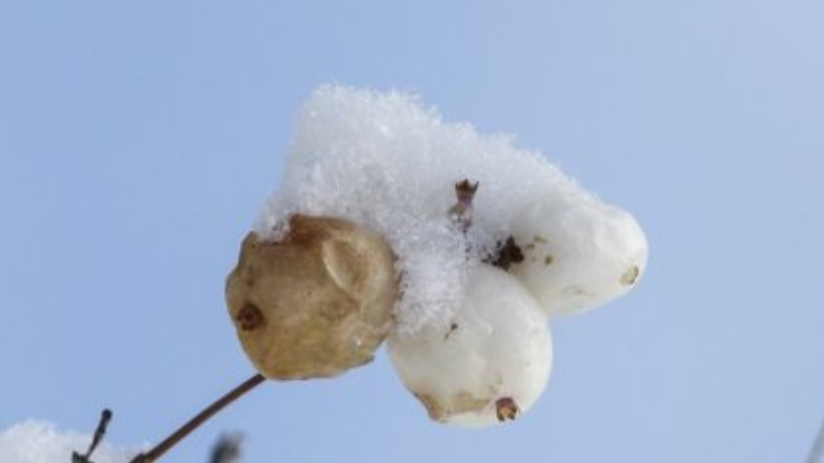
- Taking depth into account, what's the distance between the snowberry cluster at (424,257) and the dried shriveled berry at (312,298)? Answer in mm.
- 9 mm.
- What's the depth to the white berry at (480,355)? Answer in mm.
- 127 mm.
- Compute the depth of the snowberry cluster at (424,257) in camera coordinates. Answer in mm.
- 128 mm.
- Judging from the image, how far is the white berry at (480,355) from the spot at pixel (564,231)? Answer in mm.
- 11 mm.
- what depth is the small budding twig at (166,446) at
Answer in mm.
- 123 mm.
